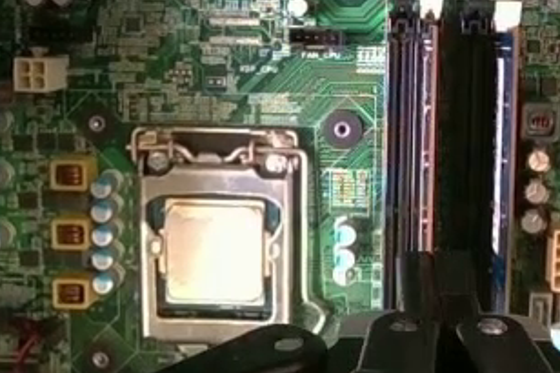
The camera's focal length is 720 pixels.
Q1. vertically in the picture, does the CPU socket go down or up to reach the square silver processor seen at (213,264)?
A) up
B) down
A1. B)

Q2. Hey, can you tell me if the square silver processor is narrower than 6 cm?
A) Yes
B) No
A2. A)

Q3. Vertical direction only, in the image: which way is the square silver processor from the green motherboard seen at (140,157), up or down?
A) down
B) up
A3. A)

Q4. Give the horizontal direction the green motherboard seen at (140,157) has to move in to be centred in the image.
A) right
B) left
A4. A)

